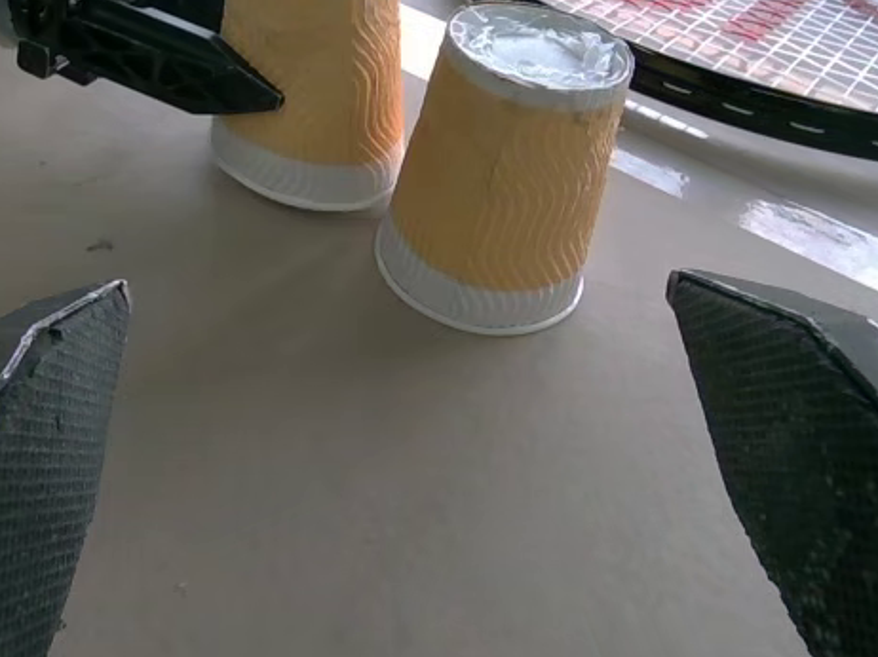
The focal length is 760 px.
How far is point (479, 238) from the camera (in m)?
0.22
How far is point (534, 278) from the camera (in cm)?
22.6
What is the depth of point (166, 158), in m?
0.29
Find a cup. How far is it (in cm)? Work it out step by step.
Position in the image: (485, 232)
Opposite edges: (460, 326), (555, 14)
Apparent size = √((555 − 460)² + (326 − 14)²) = 326 px
True size ≈ 9.9 cm
Distance = focal length × true size ÷ apparent size = 760 × 9.9 ÷ 326 = 23.1 cm
